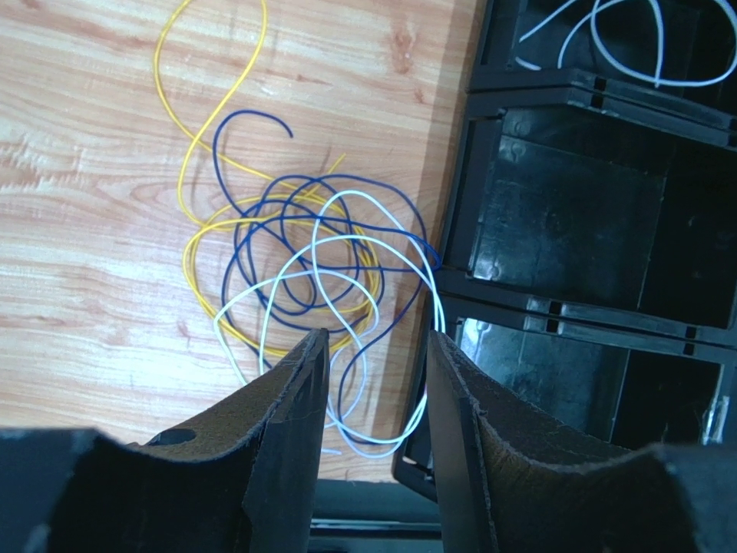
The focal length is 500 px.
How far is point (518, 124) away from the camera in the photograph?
11.91 inches

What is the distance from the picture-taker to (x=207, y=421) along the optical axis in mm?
81

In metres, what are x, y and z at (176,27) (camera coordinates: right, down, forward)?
(-0.110, -0.143, 0.288)

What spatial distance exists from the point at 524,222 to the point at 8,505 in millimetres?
336

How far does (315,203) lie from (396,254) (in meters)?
0.06

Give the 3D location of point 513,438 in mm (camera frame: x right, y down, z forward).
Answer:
(22, 24, 73)

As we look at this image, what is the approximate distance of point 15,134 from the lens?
0.28 m

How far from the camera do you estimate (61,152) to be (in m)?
0.28

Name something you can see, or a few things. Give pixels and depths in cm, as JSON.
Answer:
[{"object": "grained wooden table", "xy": [21, 173], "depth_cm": 27.7}]

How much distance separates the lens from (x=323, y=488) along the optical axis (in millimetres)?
329

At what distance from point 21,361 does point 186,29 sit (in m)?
0.21

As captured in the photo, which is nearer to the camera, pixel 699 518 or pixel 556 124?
pixel 699 518

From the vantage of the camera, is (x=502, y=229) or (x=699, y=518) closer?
(x=699, y=518)

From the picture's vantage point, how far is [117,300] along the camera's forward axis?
292 mm

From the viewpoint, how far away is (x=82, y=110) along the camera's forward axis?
0.922 ft

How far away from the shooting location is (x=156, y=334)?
29.9 cm

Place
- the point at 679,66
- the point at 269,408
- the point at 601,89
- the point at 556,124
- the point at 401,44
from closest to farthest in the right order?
the point at 269,408 < the point at 601,89 < the point at 556,124 < the point at 401,44 < the point at 679,66

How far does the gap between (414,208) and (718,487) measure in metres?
0.30
